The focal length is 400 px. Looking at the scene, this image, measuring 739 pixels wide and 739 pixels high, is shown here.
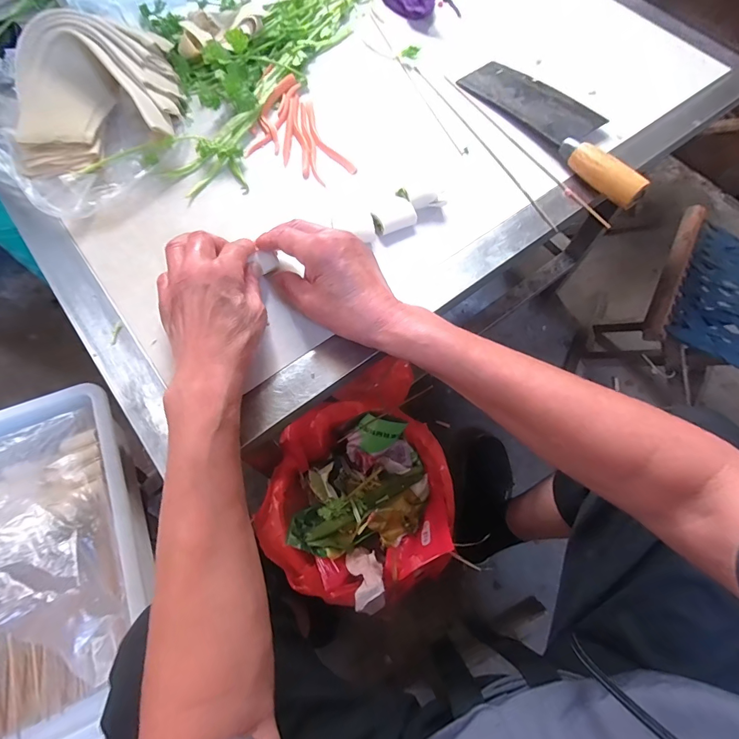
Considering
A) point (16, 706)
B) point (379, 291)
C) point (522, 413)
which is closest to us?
point (522, 413)

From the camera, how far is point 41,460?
1.483 feet

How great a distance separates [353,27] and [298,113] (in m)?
0.184

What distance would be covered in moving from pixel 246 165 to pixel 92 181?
15.1cm

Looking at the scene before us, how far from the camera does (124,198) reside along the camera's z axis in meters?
0.405

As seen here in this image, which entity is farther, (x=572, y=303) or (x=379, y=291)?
(x=572, y=303)

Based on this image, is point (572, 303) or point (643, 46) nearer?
point (643, 46)

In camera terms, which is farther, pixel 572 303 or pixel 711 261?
pixel 572 303

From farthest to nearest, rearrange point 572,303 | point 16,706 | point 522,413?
point 572,303 > point 16,706 > point 522,413

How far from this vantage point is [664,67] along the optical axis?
0.575 m

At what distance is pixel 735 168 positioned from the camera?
3.532 ft

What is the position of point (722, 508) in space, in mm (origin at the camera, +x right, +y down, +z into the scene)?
(206, 81, 233)

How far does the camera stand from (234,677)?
9.18 inches

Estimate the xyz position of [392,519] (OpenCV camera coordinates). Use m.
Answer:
(0.030, 0.199, 0.530)

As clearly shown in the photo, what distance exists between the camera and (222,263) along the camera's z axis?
30.4cm

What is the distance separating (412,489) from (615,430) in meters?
0.360

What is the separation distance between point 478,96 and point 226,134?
0.991 ft

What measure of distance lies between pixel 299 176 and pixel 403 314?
0.747ft

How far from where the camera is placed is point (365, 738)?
0.343 m

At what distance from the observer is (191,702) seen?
225 mm

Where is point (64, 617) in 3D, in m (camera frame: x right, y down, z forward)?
(-0.260, 0.211, 0.339)

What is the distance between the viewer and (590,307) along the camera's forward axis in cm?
97.8

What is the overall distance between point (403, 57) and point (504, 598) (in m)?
0.871
